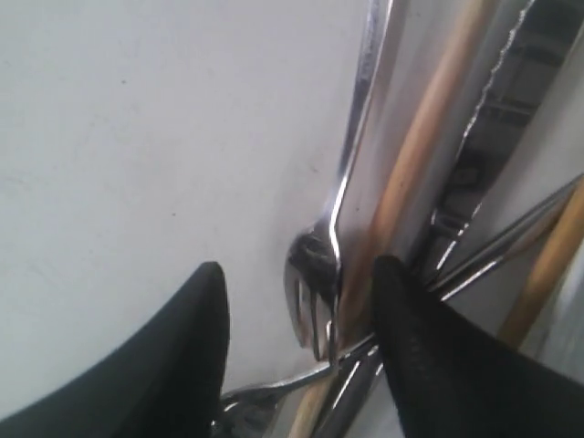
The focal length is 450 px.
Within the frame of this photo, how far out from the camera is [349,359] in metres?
0.14

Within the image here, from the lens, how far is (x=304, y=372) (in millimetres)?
151

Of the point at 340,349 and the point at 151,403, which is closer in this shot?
the point at 151,403

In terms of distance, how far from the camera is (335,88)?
0.12 metres

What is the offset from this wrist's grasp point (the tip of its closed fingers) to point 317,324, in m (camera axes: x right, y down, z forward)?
(0.009, 0.007, 0.021)

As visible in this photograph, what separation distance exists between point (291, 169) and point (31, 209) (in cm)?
8.2

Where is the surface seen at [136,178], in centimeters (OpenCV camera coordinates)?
(-4.6, -0.7, 13.5)

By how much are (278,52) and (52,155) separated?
0.241ft

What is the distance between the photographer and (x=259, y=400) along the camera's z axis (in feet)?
0.50

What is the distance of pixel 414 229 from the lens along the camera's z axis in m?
0.13

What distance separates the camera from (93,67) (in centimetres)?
12.6

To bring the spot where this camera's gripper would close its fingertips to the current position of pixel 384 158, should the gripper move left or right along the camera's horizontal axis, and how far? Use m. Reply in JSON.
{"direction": "right", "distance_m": 0.027}

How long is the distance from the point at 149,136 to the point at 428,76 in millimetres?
80

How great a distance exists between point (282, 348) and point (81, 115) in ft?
0.31

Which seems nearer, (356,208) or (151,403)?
(151,403)

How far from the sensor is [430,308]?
0.09m

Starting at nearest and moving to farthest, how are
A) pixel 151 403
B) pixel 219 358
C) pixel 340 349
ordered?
pixel 151 403
pixel 219 358
pixel 340 349

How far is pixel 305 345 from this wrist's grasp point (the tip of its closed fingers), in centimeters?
3.2

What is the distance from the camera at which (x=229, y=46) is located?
122 mm

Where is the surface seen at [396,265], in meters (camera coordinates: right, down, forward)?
(0.027, 0.016, 0.115)

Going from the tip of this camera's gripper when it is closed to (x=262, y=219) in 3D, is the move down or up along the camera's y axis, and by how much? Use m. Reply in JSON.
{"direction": "up", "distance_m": 0.026}

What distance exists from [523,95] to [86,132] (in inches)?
4.80

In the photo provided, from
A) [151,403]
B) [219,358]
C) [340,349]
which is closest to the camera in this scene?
[151,403]

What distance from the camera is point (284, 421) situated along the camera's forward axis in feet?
0.51

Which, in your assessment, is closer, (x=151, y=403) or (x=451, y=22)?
(x=151, y=403)

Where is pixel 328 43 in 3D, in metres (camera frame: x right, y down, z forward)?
(0.010, -0.042, 0.120)
